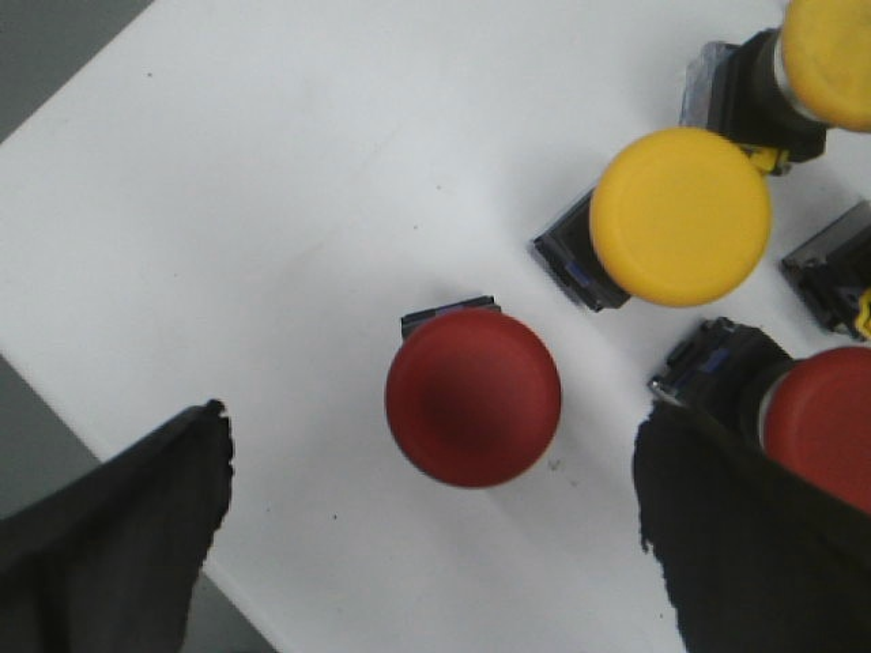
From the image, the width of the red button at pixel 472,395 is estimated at 3.8 centimetres.
